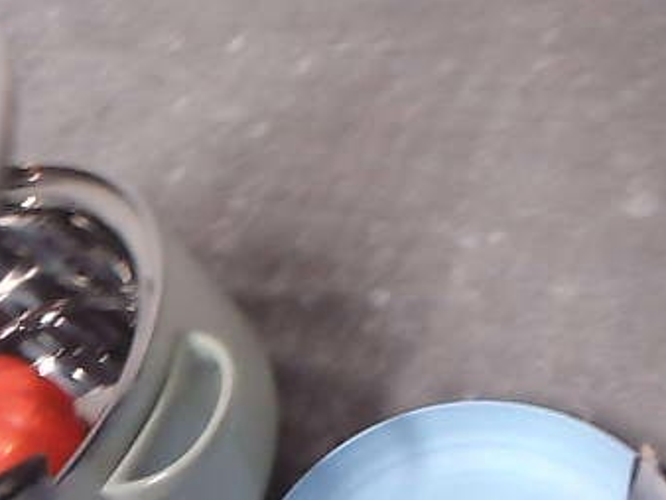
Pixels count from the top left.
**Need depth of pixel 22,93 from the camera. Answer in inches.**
31.2

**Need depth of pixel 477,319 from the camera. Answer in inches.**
18.0

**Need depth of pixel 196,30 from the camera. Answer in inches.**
29.5

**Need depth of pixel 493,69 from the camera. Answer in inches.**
22.7

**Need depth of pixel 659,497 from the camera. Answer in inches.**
4.5

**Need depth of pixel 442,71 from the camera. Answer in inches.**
23.5

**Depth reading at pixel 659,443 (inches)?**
14.9

